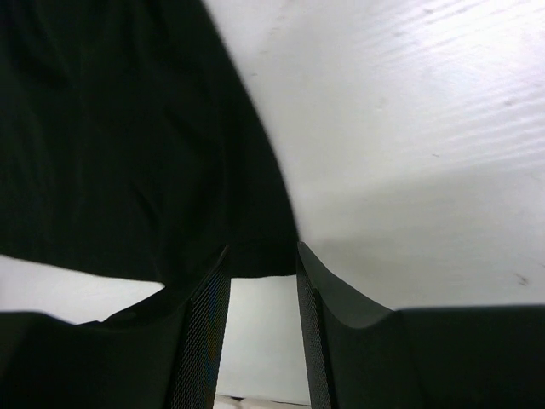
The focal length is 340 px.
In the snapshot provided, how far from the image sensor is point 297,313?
0.646ft

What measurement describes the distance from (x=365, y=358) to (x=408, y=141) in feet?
0.393

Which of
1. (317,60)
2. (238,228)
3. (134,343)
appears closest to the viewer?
(134,343)

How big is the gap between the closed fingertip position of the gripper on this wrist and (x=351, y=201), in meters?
0.051

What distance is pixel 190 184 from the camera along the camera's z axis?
0.209 meters

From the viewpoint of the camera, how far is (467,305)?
0.497 ft

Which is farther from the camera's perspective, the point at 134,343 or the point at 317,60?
the point at 317,60

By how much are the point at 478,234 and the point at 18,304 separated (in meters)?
0.448

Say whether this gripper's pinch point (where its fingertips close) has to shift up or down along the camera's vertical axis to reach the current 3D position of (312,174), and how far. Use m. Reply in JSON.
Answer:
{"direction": "up", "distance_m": 0.036}

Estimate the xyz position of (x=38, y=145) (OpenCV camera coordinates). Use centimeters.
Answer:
(-19.6, -5.2, 27.6)

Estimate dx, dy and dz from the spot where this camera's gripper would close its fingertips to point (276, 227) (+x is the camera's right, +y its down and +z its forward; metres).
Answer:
(0.006, -0.008, 0.039)

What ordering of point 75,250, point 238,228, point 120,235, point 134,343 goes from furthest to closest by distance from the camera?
point 75,250
point 120,235
point 238,228
point 134,343

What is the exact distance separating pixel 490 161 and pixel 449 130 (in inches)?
0.80

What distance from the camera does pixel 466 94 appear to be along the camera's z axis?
13.3cm

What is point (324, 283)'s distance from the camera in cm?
9.7

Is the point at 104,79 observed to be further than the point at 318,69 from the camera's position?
Yes

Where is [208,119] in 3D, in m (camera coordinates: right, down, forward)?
(-0.038, -0.050, 0.191)

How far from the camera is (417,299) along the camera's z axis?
0.530 feet

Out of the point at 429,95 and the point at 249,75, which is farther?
the point at 249,75

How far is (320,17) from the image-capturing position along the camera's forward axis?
0.151 m

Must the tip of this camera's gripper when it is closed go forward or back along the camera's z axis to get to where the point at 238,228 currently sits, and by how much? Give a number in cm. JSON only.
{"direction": "forward", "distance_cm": 5.1}

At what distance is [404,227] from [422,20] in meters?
0.088

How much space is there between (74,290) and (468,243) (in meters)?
0.320

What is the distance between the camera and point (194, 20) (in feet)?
0.591

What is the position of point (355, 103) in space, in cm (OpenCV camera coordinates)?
(3.7, -4.8, 15.3)

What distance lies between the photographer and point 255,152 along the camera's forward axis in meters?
0.183

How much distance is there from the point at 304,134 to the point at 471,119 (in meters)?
0.073
